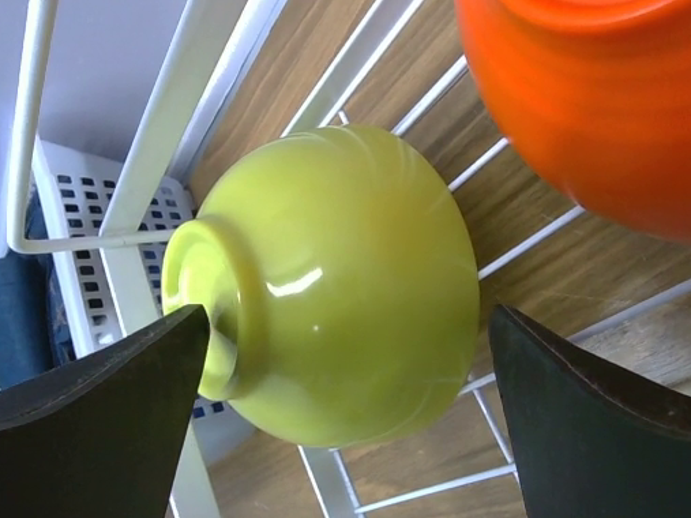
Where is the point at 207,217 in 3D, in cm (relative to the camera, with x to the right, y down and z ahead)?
(-4.1, -1.2, 16.0)

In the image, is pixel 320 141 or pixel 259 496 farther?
pixel 259 496

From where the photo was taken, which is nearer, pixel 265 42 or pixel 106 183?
pixel 265 42

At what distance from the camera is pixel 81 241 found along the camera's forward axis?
20.5 cm

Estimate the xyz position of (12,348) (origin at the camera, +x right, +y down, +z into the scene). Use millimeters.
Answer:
(-205, 55, 337)

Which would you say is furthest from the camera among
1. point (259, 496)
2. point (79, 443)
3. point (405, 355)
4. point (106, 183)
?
point (259, 496)

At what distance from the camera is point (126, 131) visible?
1.253 feet

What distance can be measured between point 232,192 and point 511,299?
0.108 m

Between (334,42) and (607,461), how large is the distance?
231mm

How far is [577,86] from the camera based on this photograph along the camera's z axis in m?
0.076

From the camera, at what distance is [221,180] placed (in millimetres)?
171

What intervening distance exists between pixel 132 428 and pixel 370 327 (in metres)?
0.059

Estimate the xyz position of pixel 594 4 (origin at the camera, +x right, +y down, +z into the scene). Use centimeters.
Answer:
(3.2, -3.2, 6.5)

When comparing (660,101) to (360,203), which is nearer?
(660,101)

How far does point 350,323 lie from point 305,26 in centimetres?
19.5

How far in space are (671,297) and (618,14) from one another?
11.8cm

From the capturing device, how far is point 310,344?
13.8 centimetres

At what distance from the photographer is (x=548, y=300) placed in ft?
0.606

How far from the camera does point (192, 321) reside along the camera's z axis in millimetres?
142

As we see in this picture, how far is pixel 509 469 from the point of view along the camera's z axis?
0.677 ft

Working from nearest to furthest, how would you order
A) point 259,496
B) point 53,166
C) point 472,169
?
point 472,169 < point 53,166 < point 259,496

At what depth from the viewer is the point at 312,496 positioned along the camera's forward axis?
32.1 cm

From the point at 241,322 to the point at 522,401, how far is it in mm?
71
